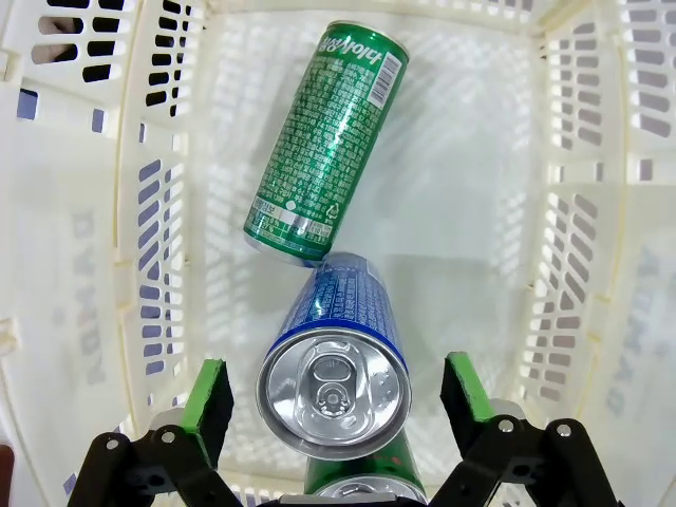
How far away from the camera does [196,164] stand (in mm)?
235

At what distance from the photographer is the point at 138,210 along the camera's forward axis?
172mm

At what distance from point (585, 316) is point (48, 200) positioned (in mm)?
244

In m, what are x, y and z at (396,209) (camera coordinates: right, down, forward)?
(0.038, -0.032, 0.238)

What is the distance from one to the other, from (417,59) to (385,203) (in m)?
0.098

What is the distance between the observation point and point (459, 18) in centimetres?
21.2

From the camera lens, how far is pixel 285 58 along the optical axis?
0.224m

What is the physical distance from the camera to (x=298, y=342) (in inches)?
4.75

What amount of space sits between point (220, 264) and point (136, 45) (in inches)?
5.84

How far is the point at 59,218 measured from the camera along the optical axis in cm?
11.2

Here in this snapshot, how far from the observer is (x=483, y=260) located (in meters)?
0.242

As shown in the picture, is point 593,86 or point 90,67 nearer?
point 90,67

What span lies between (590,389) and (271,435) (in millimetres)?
222

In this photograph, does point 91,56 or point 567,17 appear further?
point 567,17

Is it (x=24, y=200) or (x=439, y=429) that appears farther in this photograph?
(x=439, y=429)

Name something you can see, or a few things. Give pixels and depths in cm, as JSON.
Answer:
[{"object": "blue can", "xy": [333, 385], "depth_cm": 12.0}, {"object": "green can", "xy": [324, 136], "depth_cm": 18.6}]

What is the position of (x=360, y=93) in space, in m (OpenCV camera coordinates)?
(0.013, -0.085, 0.182)

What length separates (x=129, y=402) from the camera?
0.167 m
